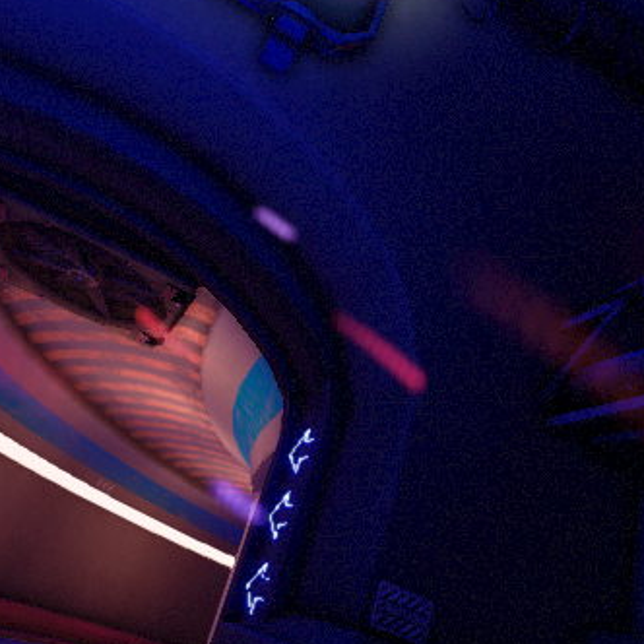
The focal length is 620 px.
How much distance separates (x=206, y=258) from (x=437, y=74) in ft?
20.1

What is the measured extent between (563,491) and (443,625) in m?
3.20

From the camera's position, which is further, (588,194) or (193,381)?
(193,381)

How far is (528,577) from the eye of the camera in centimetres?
977

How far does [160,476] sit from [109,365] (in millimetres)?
14810

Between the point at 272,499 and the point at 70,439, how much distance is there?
2356 cm

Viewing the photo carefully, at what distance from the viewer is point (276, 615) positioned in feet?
33.9

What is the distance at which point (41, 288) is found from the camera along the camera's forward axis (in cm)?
1822

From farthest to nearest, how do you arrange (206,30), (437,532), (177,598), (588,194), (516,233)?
1. (177,598)
2. (588,194)
3. (516,233)
4. (206,30)
5. (437,532)

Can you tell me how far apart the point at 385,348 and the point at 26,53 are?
8543mm

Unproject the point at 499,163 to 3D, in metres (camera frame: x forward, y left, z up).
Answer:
(12.51, -3.35, 3.02)

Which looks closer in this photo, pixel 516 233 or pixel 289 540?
pixel 289 540

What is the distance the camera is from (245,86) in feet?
34.4

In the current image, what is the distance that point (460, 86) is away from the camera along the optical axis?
12.8 metres

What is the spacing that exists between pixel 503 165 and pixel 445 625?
8.35m

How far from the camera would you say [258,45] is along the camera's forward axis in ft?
35.6

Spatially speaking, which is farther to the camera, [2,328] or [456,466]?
[2,328]

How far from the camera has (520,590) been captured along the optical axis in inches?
379

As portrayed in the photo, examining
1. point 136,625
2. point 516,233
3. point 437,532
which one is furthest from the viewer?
point 136,625

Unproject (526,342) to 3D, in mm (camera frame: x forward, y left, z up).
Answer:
(11319, -3527, -385)

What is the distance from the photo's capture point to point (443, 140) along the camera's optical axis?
12.0 metres

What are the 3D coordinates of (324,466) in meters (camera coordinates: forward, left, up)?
(11.66, -0.01, -2.74)

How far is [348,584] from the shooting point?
9069mm
